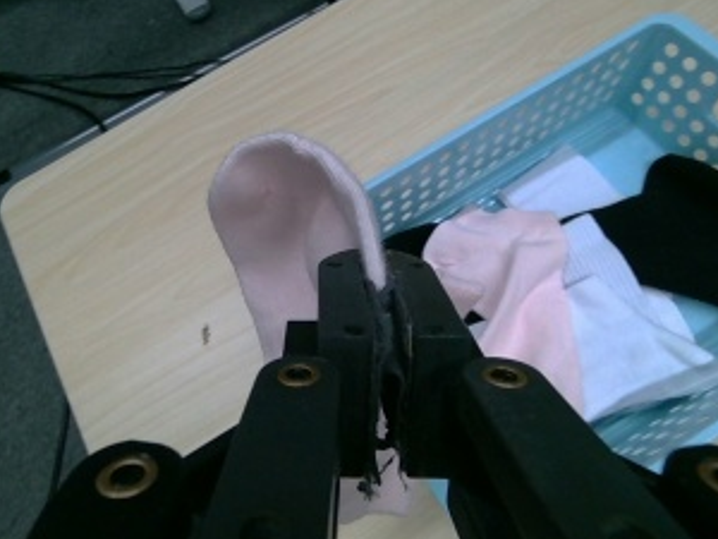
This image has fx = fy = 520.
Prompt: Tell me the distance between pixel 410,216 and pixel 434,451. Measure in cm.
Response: Somewhere around 30.2 cm.

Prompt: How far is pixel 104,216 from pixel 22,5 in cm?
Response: Best guess: 145.8 cm.

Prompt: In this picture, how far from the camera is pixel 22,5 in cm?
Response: Close to 143.4 cm.

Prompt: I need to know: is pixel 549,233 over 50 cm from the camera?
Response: no

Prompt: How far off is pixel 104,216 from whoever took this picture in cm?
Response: Estimated at 42.2 cm.

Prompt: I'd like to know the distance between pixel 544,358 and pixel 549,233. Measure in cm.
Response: approx 8.6 cm

